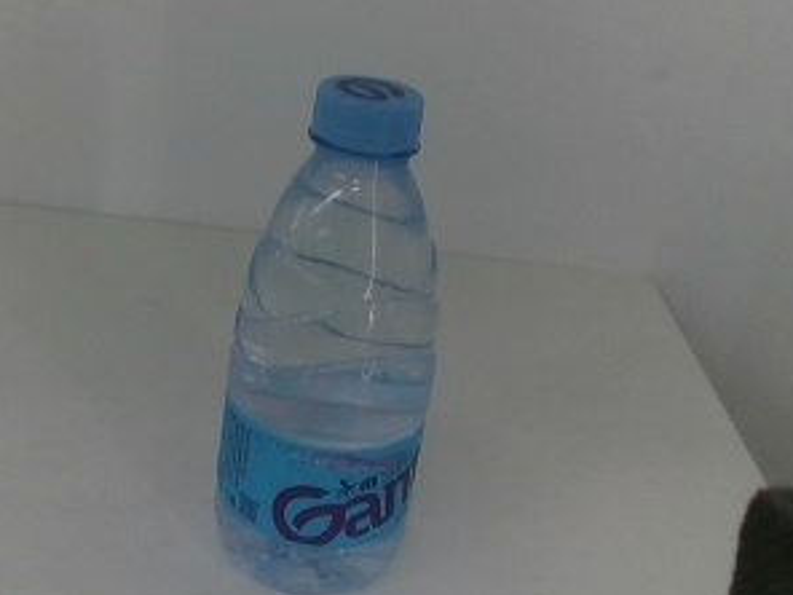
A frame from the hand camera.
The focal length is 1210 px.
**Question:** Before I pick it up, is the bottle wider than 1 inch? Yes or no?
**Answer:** Yes.

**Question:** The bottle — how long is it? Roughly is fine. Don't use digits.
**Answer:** Six inches.

